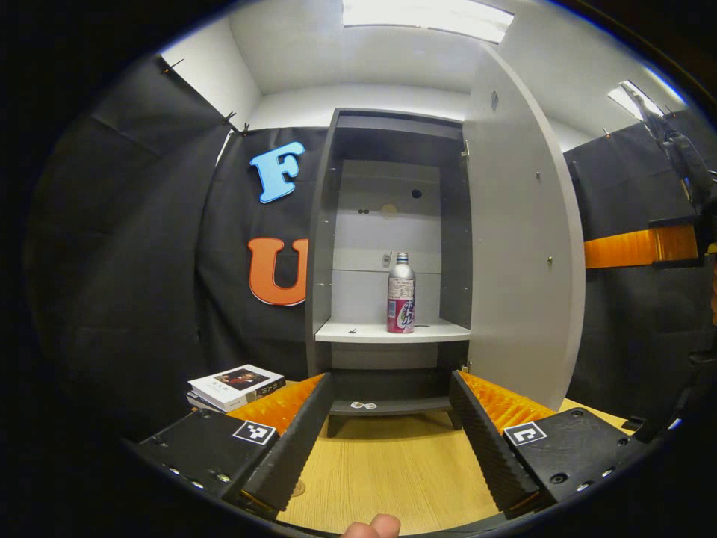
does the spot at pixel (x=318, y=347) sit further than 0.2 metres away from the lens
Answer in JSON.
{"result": true}
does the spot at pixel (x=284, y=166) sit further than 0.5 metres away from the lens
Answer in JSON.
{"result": true}
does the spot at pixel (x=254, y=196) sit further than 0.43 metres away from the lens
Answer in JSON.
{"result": true}
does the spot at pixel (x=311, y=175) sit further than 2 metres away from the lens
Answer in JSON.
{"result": false}
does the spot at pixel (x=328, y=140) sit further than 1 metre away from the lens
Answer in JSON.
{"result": false}
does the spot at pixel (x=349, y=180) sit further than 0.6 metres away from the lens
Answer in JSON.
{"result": true}
